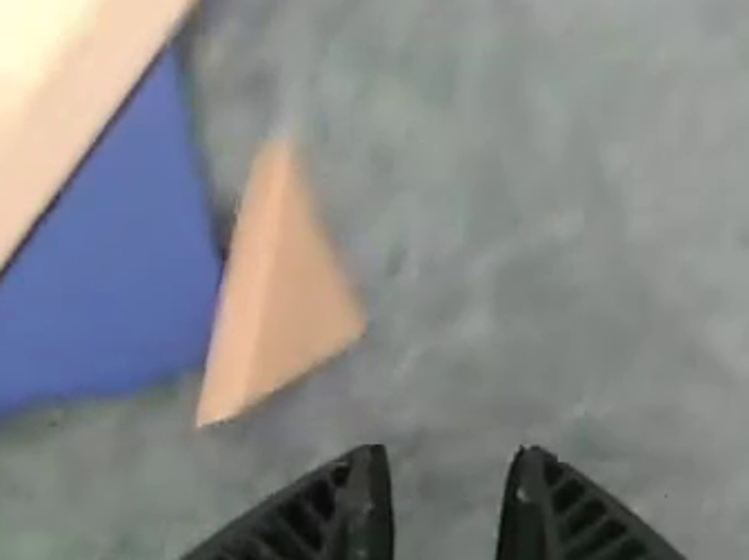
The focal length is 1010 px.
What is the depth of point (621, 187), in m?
0.205
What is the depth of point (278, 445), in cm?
17.0
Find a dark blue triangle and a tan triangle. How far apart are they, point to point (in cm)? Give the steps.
Dark blue triangle: pixel (98, 287), depth ≈ 15.4 cm
Tan triangle: pixel (276, 287), depth ≈ 16.1 cm
Offset in the image plane ≈ 2.6 cm
Depth offset = 16.1 − 15.4 = 0.7 cm
Distance = √(offset in the image plane² + depth offset²) = √(2.6² + 0.7²) = 2.7 cm
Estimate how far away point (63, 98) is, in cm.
15.5
